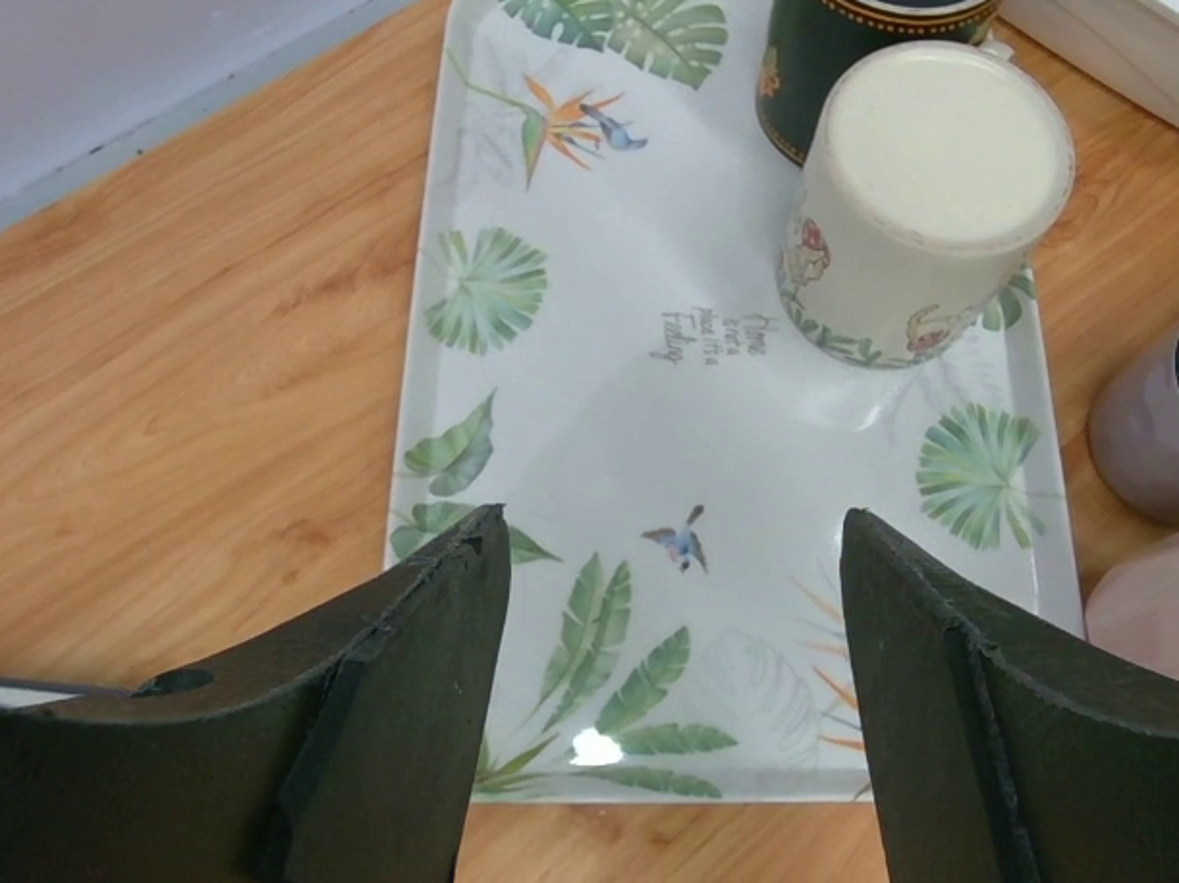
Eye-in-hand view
Does the mug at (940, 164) measure less than 20 cm in width? Answer yes or no.
=> Yes
To bring the tray at (628, 405) to the mug, should the robot move it toward the left or the right side of the image?
=> right
If you start at the mug and move toward the tray at (628, 405) in the picture, do you go down or up?
=> down
